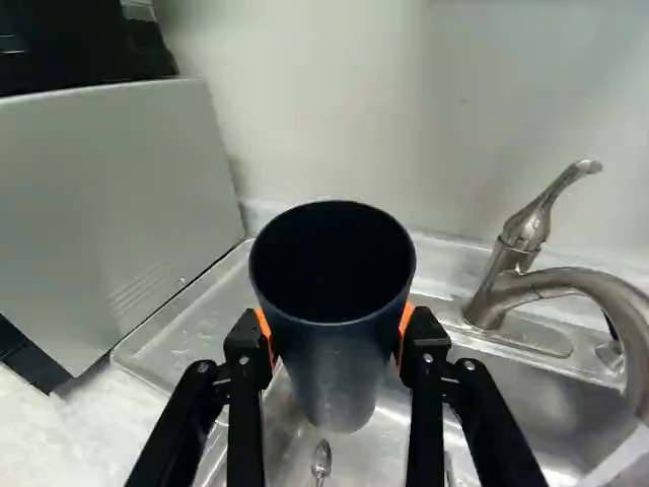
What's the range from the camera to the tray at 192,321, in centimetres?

That's 39.9 cm.

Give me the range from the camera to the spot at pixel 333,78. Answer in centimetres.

It's roughly 37.3 cm from the lens.

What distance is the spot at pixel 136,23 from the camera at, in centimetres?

Close to 30.2 cm.

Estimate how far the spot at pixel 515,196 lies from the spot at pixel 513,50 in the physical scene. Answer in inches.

Close to 7.6 in.

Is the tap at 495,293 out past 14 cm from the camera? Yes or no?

Yes.

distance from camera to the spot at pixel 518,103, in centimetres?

31.3 cm or so.

